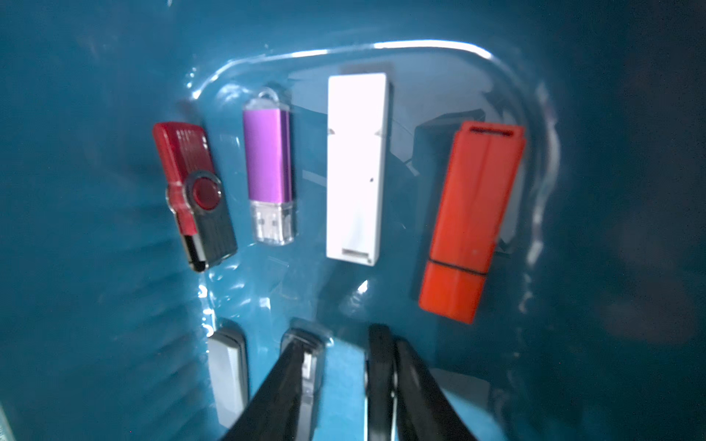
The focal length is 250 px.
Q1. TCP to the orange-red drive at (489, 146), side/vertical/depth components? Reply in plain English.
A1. 39 millimetres to the right, 74 millimetres up and 8 millimetres forward in the hand's frame.

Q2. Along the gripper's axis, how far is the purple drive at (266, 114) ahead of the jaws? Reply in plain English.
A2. It's 34 millimetres.

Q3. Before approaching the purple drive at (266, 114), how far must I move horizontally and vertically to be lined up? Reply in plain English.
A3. 32 millimetres to the left and 79 millimetres up, roughly.

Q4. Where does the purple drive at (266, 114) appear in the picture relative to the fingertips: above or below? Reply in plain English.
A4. The purple drive at (266, 114) appears above the fingertips in the picture.

